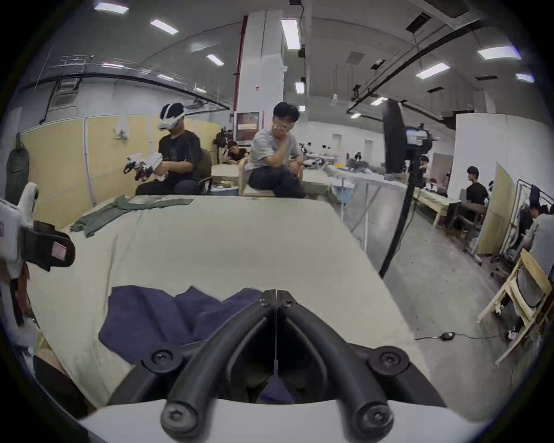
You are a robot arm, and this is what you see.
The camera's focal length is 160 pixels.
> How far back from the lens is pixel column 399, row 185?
73.0 cm from the camera.
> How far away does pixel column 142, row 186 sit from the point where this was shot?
Somewhere near 106.0 cm.
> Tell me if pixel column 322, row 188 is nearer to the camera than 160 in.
yes
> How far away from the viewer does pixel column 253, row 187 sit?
Estimated at 141.2 cm.
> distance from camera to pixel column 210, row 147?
It's 297.6 cm away.
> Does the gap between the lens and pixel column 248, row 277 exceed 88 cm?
no
